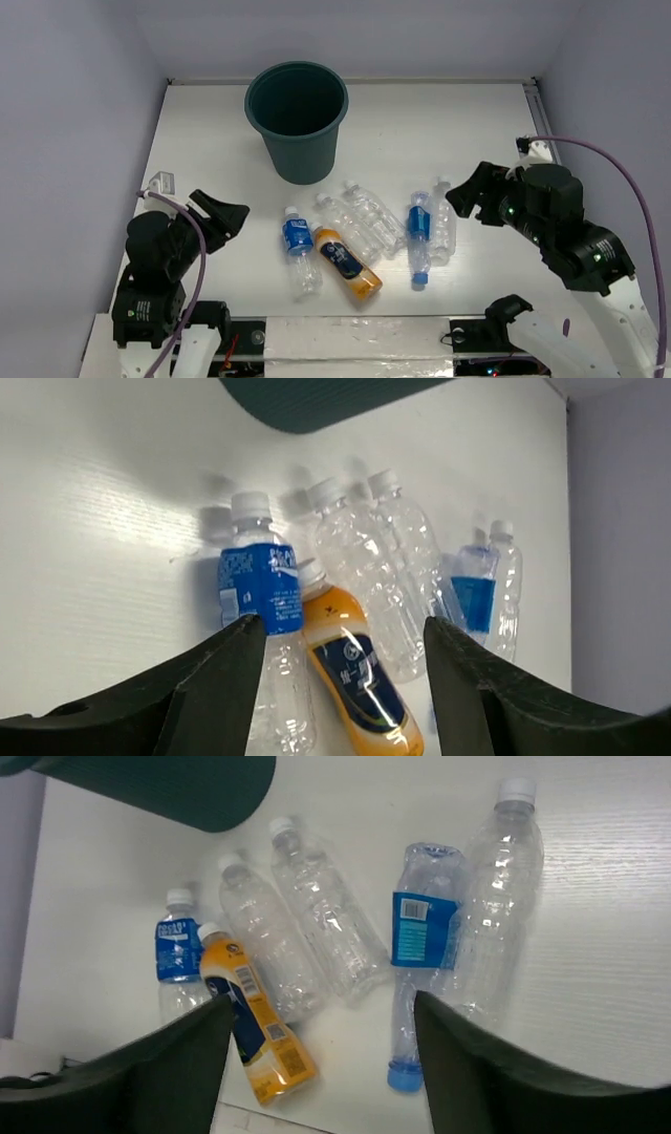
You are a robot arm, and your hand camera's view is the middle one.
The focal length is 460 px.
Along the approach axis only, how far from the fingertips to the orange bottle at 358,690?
9.1 cm
